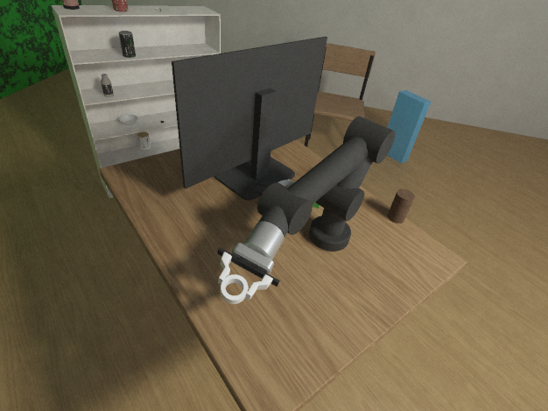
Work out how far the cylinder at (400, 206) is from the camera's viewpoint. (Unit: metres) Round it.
0.92 m

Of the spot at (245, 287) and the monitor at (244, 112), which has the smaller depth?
The spot at (245, 287)

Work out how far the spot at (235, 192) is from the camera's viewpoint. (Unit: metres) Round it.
0.99 m

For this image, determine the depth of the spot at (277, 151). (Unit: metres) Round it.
1.20 m

